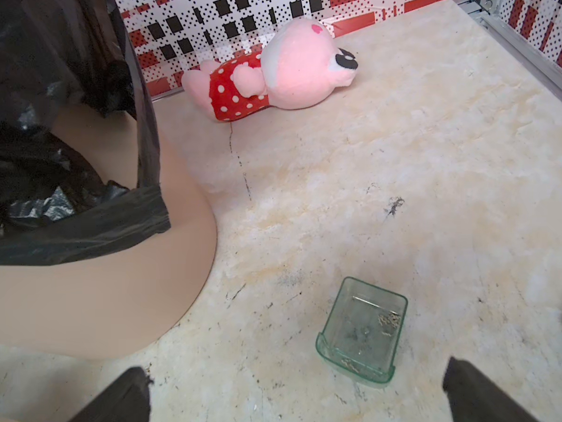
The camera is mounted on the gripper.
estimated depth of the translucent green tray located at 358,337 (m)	0.26
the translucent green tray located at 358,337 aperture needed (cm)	6
